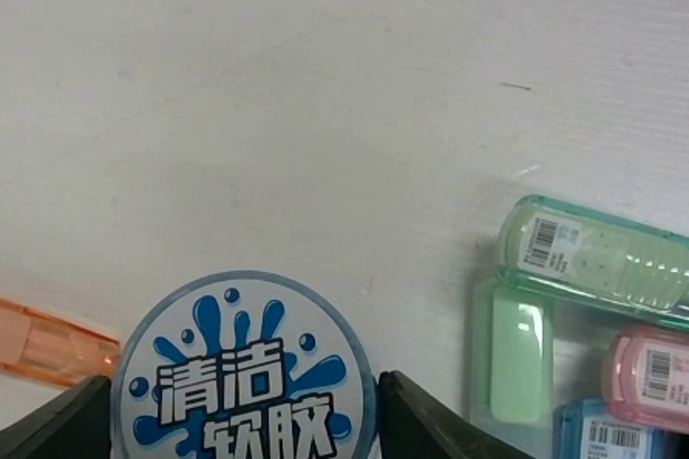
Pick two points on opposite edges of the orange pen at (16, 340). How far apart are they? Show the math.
Actual size ~ 2.4 cm
Edge pixels: (6, 371), (27, 308)
Size in pixels = sqrt((27 - 6)**2 + (371 - 308)**2) = 66 px
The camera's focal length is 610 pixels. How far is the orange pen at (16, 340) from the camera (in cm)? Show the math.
Distance from the camera = focal length * actual size / size in pixels = 610 * 2.4 / 66 = 22.2 cm
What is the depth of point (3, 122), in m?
0.26
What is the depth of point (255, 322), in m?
0.14
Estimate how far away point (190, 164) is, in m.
0.23
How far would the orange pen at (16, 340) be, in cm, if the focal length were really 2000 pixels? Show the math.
Distance from the camera = focal length * actual size / size in pixels = 2000 * 2.4 / 66 = 72.7 cm
